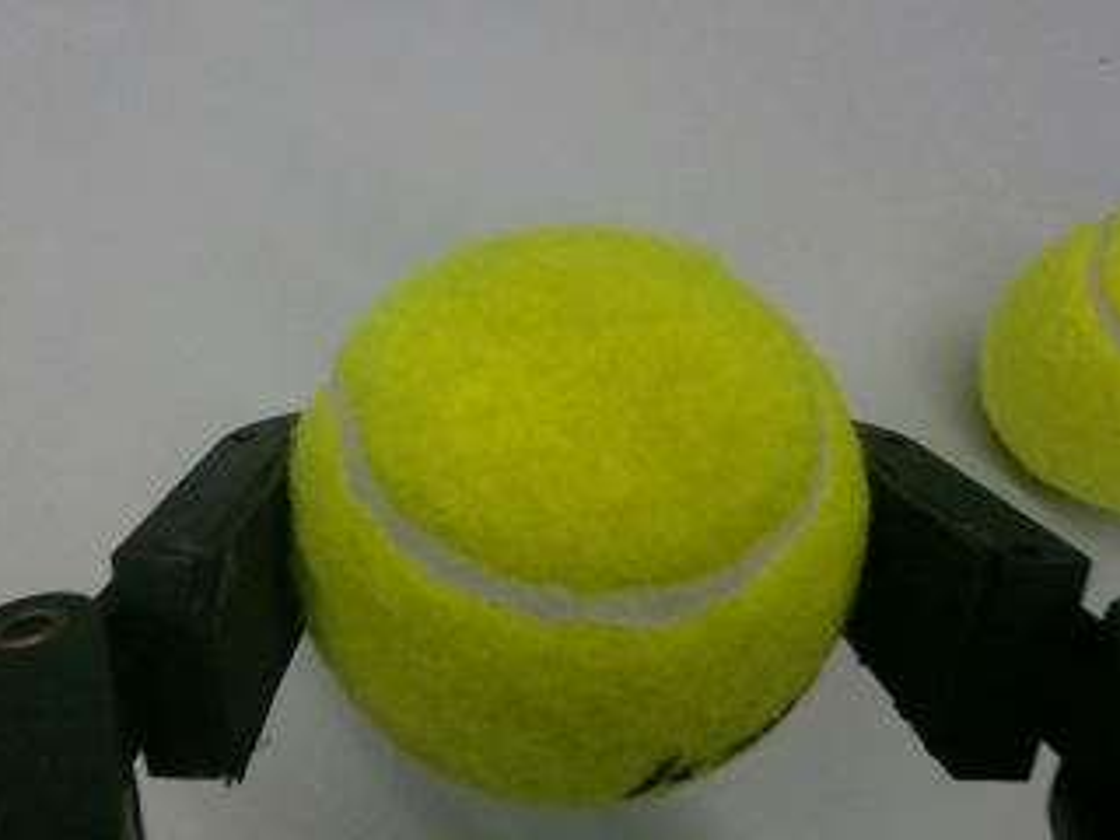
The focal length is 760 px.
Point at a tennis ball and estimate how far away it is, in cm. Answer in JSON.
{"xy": [582, 498], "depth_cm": 6.8}
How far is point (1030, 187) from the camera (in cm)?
21.7
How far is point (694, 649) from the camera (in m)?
0.066
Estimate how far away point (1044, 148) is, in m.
0.224
